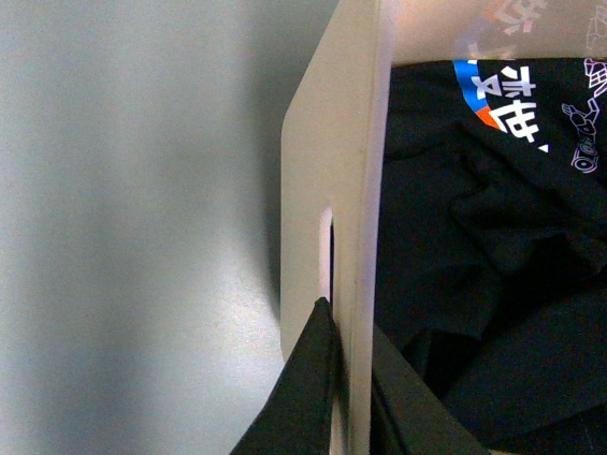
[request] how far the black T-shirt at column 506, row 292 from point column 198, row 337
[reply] Roughly 0.228 metres
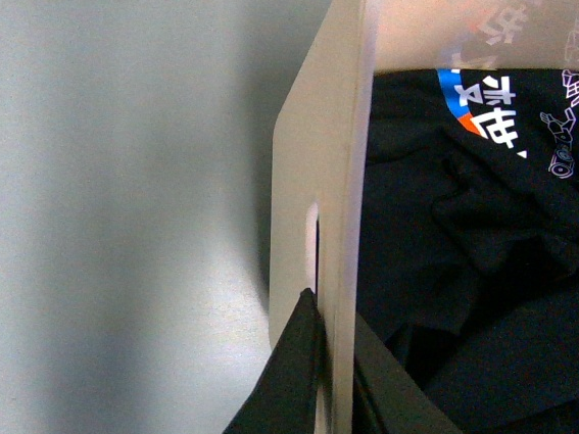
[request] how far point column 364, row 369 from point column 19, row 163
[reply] Roughly 0.339 metres
